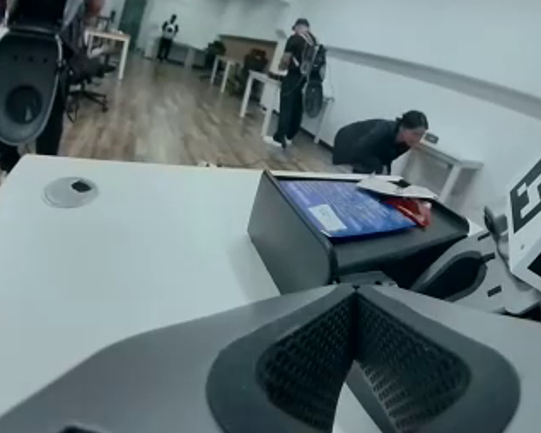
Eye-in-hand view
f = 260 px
Q: ok so the spot at (427, 89) and the spot at (198, 65), which one is further away from the camera in this shot
Reply in plain English.
A: Between the spot at (427, 89) and the spot at (198, 65), the more distant from the lens is the spot at (198, 65).
Q: ok so the spot at (229, 173) and the spot at (323, 132), which one is further away from the camera in this shot
Reply in plain English.
A: Between the spot at (229, 173) and the spot at (323, 132), the more distant from the lens is the spot at (323, 132).
Q: ok so the spot at (417, 215) and the spot at (463, 62), which one is further away from the camera in this shot
Reply in plain English.
A: Between the spot at (417, 215) and the spot at (463, 62), the more distant from the lens is the spot at (463, 62).
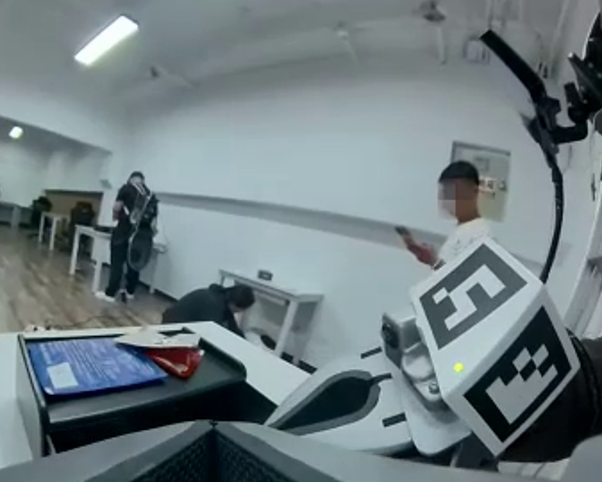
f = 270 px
Q: ok so the spot at (381, 184) and the spot at (177, 216), which one is further away from the camera in this shot
Reply in plain English.
A: Between the spot at (381, 184) and the spot at (177, 216), the more distant from the lens is the spot at (177, 216).
Q: ok so the spot at (413, 393) and the spot at (18, 181), which one is further away from the camera in this shot
Reply in plain English.
A: Between the spot at (413, 393) and the spot at (18, 181), the more distant from the lens is the spot at (18, 181).
Q: ok so the spot at (181, 407) and the spot at (247, 181), which one is further away from the camera in this shot
Reply in plain English.
A: Between the spot at (181, 407) and the spot at (247, 181), the more distant from the lens is the spot at (247, 181).
